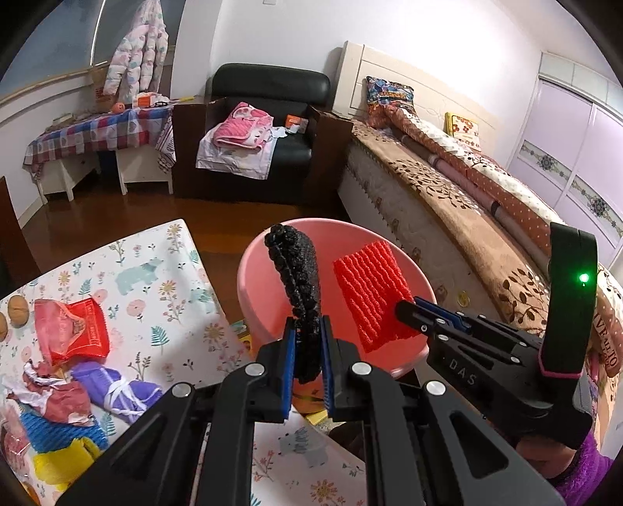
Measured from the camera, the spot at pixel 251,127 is 101.0 centimeters away.
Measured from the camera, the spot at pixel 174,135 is 92.0 centimeters away.
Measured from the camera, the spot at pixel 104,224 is 92.9 centimeters away.
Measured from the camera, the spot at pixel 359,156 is 104.0 centimeters away.
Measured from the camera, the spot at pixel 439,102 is 141.1 centimeters away.
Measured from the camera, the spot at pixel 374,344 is 18.4 centimeters away.
